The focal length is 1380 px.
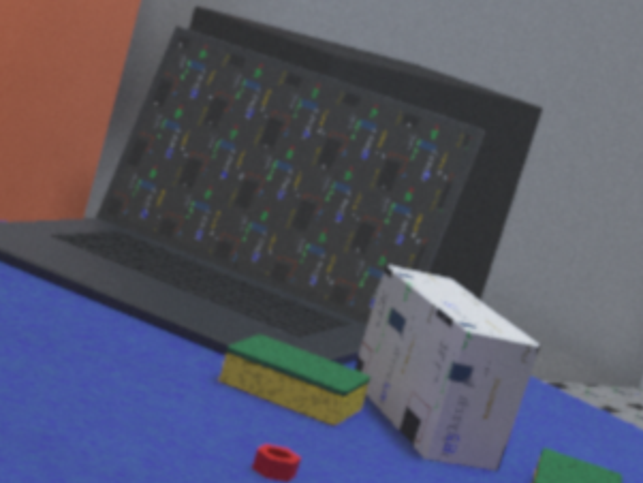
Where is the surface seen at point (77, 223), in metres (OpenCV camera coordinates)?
(-0.236, -0.017, 1.375)

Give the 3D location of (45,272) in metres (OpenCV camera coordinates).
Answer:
(-0.229, 0.026, 1.176)

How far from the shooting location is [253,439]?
93.5cm

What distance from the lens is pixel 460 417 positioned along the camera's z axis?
0.996 m

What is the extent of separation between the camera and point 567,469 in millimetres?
988

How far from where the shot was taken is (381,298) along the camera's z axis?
113.0 centimetres

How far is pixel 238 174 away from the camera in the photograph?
138.2 cm

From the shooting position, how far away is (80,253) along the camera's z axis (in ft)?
4.125

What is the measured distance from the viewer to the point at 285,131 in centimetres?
137.5

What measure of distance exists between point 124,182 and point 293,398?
47.5 cm

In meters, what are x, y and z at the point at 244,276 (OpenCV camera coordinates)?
(-0.075, 0.034, 1.357)

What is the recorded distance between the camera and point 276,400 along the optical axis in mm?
1022

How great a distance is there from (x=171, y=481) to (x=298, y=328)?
1.330 feet

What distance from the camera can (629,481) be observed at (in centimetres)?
108.8
